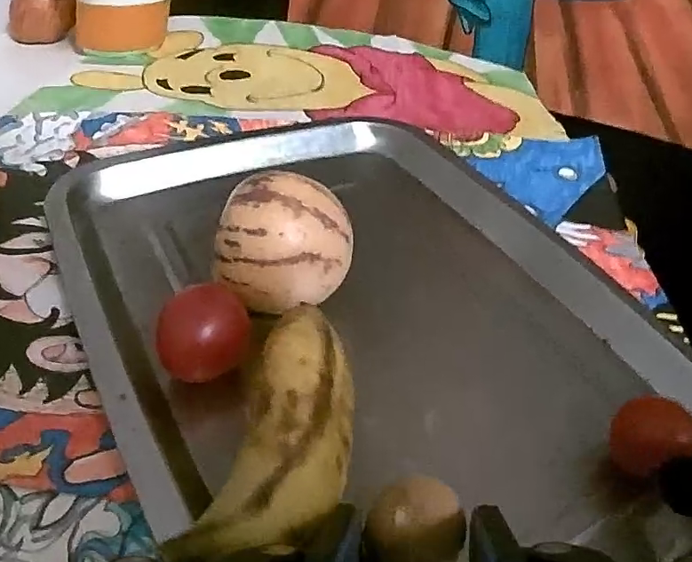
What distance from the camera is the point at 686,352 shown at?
0.230 m

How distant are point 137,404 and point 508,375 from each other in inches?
5.05

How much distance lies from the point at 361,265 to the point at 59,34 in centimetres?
41.0

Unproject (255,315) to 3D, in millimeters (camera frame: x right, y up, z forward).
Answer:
(-32, -12, 228)

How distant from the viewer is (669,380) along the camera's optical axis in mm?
228

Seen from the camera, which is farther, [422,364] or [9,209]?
[9,209]

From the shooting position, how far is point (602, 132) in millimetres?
824

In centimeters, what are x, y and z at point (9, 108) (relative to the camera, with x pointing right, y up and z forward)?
(-22.4, 11.8, 38.6)

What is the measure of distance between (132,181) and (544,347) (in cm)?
20.4

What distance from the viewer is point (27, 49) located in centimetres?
49.7

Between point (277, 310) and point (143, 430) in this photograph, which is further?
point (277, 310)

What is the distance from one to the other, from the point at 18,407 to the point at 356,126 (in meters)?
0.239

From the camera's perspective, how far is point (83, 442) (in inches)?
7.22

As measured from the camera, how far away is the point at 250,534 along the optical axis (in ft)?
0.437

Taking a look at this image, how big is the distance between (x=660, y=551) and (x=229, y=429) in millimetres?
137

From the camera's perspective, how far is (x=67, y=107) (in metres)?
0.392

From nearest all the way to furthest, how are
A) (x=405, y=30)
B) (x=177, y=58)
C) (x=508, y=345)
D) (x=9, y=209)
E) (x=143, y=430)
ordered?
1. (x=143, y=430)
2. (x=508, y=345)
3. (x=9, y=209)
4. (x=177, y=58)
5. (x=405, y=30)

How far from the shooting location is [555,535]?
0.174m

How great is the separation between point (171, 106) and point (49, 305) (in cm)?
20.9

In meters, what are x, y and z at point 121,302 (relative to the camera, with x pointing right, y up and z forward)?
(-0.085, -0.007, 0.240)

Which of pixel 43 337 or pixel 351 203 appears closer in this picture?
pixel 43 337

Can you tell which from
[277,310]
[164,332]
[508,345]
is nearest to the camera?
[164,332]

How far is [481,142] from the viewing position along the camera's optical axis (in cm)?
37.8
